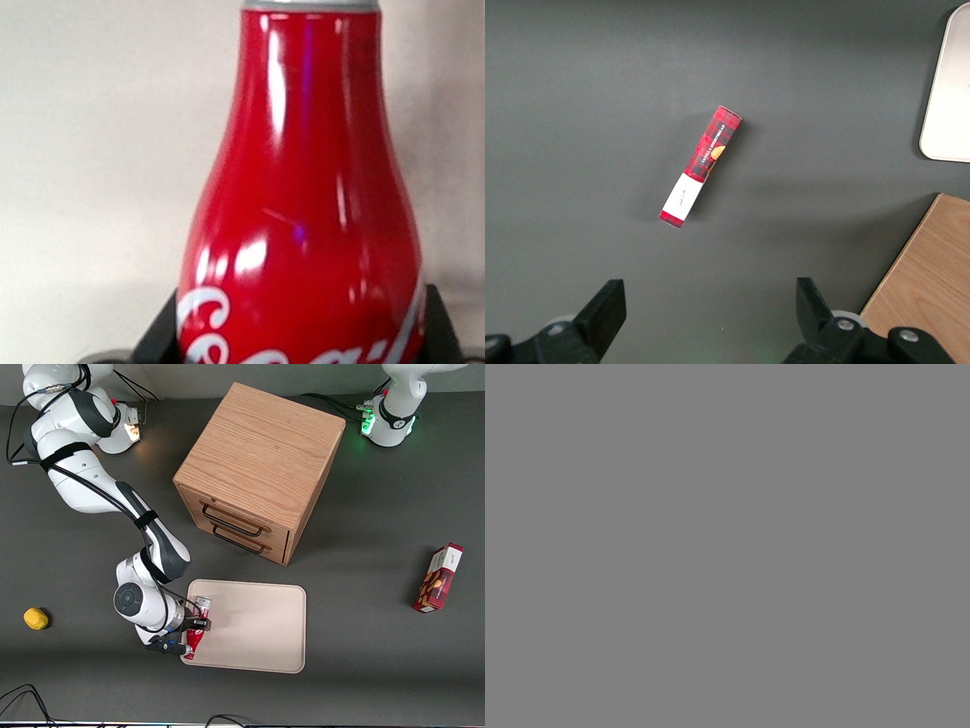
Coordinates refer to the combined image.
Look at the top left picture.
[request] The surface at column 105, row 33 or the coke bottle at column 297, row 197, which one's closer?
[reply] the coke bottle at column 297, row 197
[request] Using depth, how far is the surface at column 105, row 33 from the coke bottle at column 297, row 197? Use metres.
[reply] approximately 0.111 metres
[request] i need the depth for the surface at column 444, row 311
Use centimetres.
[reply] approximately 13.2 centimetres
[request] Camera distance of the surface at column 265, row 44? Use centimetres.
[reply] approximately 11.4 centimetres
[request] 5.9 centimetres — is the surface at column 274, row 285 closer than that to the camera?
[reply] no
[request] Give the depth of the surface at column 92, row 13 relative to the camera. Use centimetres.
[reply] approximately 19.9 centimetres
